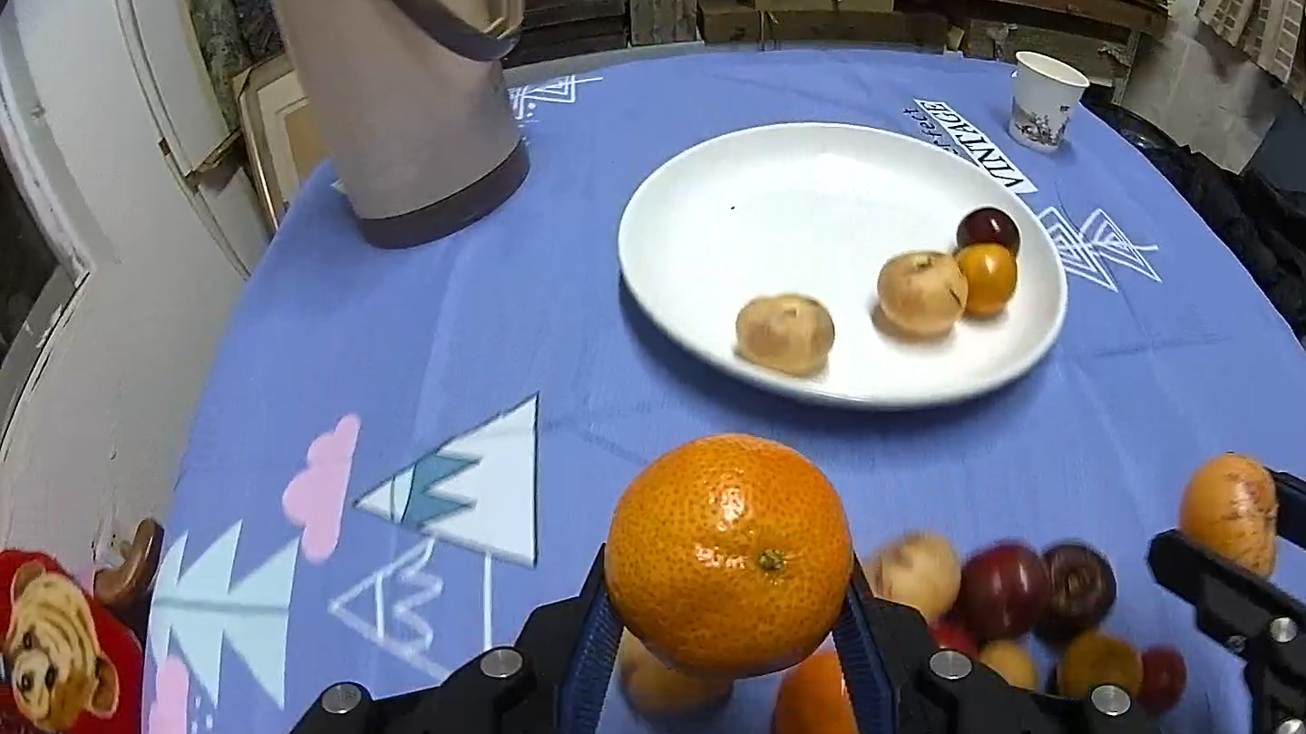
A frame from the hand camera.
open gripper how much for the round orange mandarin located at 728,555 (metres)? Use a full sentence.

To fit around the round orange mandarin located at 728,555, the fingers should spread 0.044m.

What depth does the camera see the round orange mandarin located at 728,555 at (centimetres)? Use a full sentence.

The distance between the lens and the round orange mandarin located at 728,555 is 8.7cm.

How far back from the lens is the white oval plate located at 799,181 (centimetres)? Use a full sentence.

The distance between the lens and the white oval plate located at 799,181 is 36.9cm.

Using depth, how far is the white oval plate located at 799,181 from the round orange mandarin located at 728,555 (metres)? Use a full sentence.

The distance separating the white oval plate located at 799,181 and the round orange mandarin located at 728,555 is roughly 0.342m.

